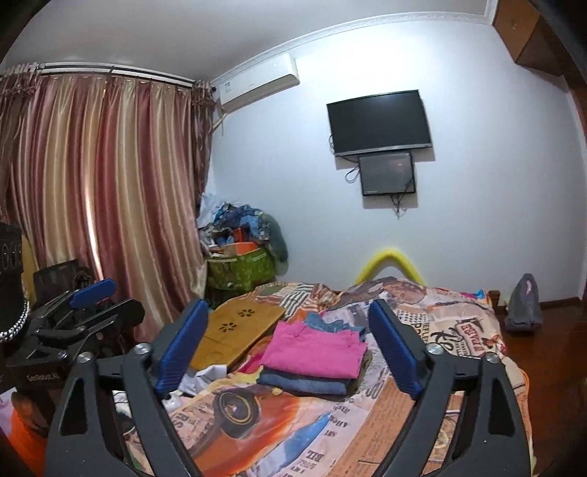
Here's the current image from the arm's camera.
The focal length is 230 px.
> The spot at <418, 354> or the spot at <361, 192>: which one is nearer the camera?
The spot at <418, 354>.
> distance camera the spot at <123, 277>
Use cm. A rough figure will do. Don't use digits.
One hundred thirty centimetres.
> Estimate how far from the lens the spot at <133, 139> is. Use cm. A rough figure will do. Don't use digits.
One hundred forty centimetres.
> What's nearer the camera in this picture, the spot at <148, 185> or the spot at <476, 264>?
The spot at <476, 264>.
